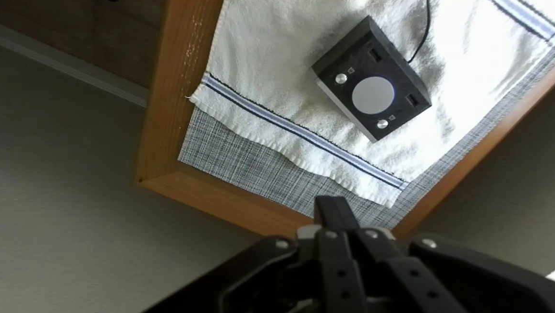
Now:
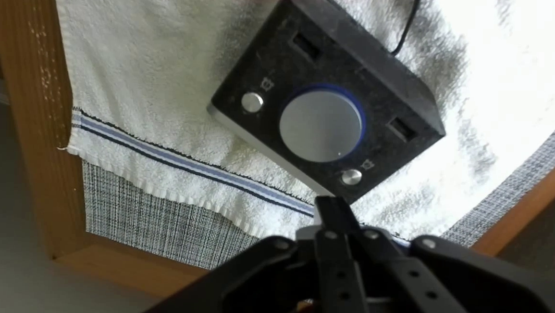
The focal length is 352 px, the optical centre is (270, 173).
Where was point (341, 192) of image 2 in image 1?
[374, 132]
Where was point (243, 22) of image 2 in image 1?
[329, 35]
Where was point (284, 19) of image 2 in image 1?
[368, 41]
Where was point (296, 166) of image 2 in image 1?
[354, 115]
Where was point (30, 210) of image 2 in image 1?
[76, 155]
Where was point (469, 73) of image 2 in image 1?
[445, 78]
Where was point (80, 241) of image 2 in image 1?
[168, 168]
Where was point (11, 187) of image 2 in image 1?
[57, 135]
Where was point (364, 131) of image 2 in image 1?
[393, 100]
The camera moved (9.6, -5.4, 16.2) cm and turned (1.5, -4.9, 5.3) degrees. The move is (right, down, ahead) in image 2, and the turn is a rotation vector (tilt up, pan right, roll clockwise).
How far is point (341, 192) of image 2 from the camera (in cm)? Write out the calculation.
In image 1: (374, 132)
Lens distortion: small
Without the rotation = (374, 132) rotated by (-1.5, 4.9, -5.3) degrees = (403, 129)
Disparity in y = 129 - 192 = -63 px
Pixels from centre = 129 - 173 = -44 px
Depth = (focal length * move down - pixels from centre * move ahead) / disparity = (352 * (-5.4) - (-44) * 16.2) / (-63) = (-1900.8 - (-712.8)) / (-63) = -1188 / (-63) = 18.9 cm
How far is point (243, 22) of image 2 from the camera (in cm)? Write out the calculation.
In image 1: (329, 35)
Lens distortion: small
Without the rotation = (329, 35) rotated by (-1.5, 4.9, -5.3) degrees = (347, 37)
Disparity in x = 347 - 243 = 104 px
Pixels from centre = 347 - 270 = 77 px
Depth = (focal length * move right - pixels from centre * move ahead) / disparity = (352 * 9.6 - 77 * 16.2) / 104 = (3379.2 - 1247.4) / 104 = 2131.8 / 104 = 20.5 cm
